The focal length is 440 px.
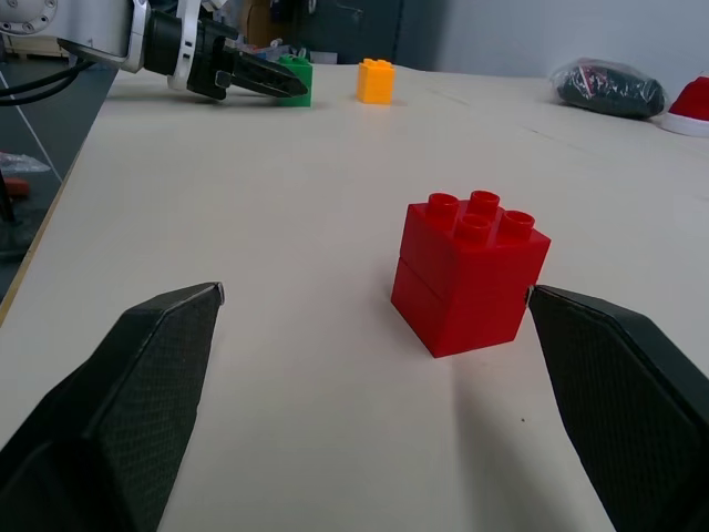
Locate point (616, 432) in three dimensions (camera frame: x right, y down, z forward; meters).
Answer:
(0.042, 0.026, 0.068)

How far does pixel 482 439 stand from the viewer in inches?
4.24

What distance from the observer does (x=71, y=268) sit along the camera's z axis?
0.521 feet

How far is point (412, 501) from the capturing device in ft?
0.302

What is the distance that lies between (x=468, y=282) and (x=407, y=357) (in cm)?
3.0

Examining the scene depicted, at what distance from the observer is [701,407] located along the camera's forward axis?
0.184 feet

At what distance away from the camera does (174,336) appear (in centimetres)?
7.5

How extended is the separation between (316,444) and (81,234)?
14.1 cm

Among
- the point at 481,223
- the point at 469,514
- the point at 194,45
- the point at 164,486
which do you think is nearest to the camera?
the point at 164,486

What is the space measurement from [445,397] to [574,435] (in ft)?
0.134

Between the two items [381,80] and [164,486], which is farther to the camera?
[381,80]

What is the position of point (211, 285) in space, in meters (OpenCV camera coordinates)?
(-0.031, 0.005, 0.098)

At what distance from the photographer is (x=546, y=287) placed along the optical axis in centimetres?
10.2

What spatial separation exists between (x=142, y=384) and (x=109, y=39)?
365mm

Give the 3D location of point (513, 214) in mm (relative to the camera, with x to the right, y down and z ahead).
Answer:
(49, -15, 128)

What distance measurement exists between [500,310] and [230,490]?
87mm

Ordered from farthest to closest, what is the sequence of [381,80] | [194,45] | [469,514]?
[381,80] → [194,45] → [469,514]

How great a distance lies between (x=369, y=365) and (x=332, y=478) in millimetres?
38

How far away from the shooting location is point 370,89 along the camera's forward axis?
1.512 ft

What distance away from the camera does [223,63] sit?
1.185 ft

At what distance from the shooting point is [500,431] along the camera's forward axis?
110mm

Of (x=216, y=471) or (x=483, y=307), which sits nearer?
(x=216, y=471)

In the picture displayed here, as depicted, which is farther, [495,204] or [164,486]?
[495,204]
